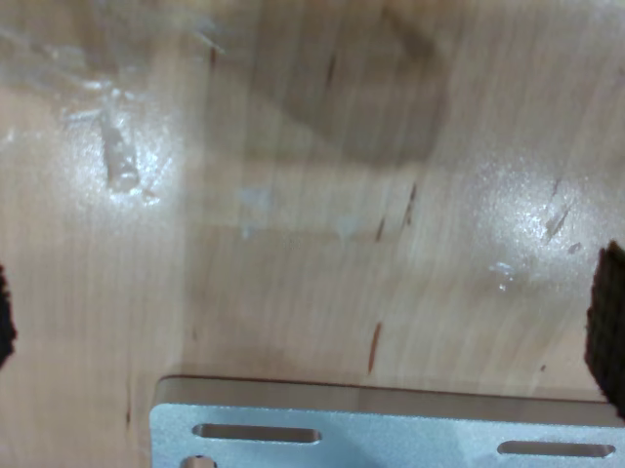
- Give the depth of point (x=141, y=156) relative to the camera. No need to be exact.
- About 10 cm
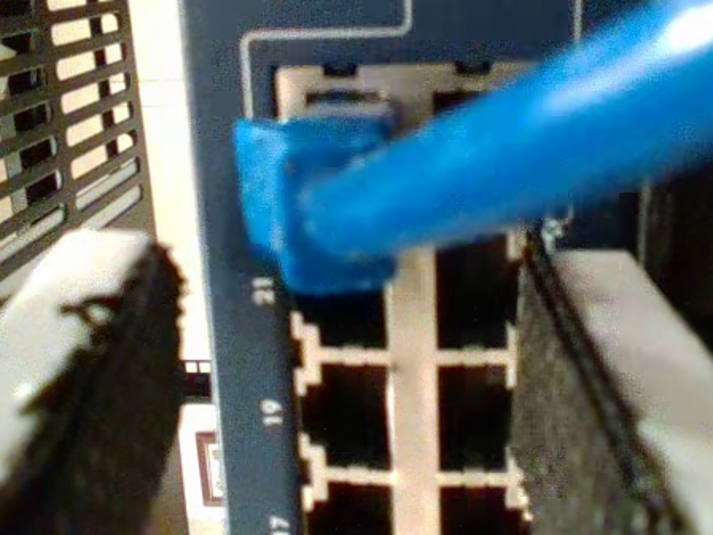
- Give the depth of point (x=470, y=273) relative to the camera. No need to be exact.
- About 10 cm
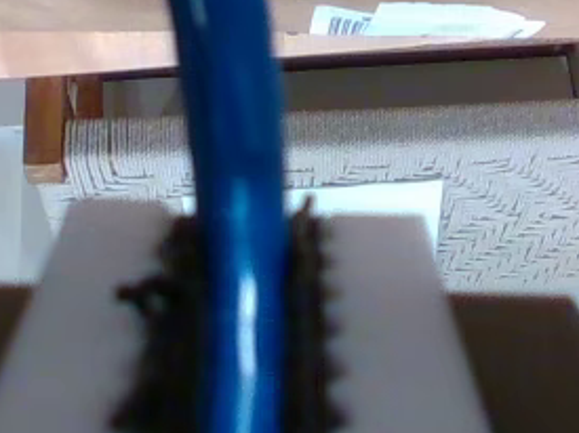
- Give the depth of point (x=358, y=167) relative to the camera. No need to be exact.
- About 143 cm
